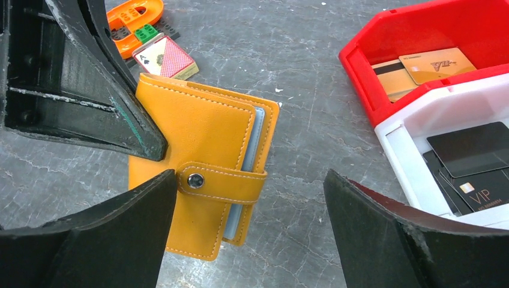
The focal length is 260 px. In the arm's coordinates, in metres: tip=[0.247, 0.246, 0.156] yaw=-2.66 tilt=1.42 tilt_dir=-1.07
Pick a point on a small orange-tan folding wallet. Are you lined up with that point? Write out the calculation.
Small orange-tan folding wallet: pixel (214, 121)
Spot straight below the gripper: (252, 178)
Error right in the image ≈ -0.017 m
Error up in the image ≈ 0.025 m
Image right, in the arm's axes = (cos(yaw), sin(yaw)) = (cos(-2.66), sin(-2.66)) = (-0.886, -0.463)
Image up, in the arm's axes = (-sin(yaw), cos(yaw)) = (0.463, -0.886)
Move = error right × image right + error up × image up = -0.017 × (-0.886, -0.463) + 0.025 × (0.463, -0.886) = (0.027, -0.014) m
Target = tip + move = (0.247, 0.246) + (0.027, -0.014) = (0.274, 0.232) m
Distance to move = √(0.027² + (-0.014)²) = 0.030 m
Lined up (within 0.02 m)? 0.030 ≥ 0.02, so no
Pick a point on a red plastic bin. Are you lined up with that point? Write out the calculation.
Red plastic bin: pixel (440, 24)
Spot straight below the gripper: (252, 178)
Error right in the image ≈ 0.227 m
Error up in the image ≈ 0.229 m
Image right, in the arm's axes = (cos(yaw), sin(yaw)) = (cos(-2.66), sin(-2.66)) = (-0.886, -0.463)
Image up, in the arm's axes = (-sin(yaw), cos(yaw)) = (0.463, -0.886)
Move = error right × image right + error up × image up = 0.227 × (-0.886, -0.463) + 0.229 × (0.463, -0.886) = (-0.095, -0.308) m
Target = tip + move = (0.247, 0.246) + (-0.095, -0.308) = (0.152, -0.062) m
Distance to move = √((-0.095)² + (-0.308)²) = 0.322 m
Lined up (within 0.02 m)? 0.322 ≥ 0.02, so no
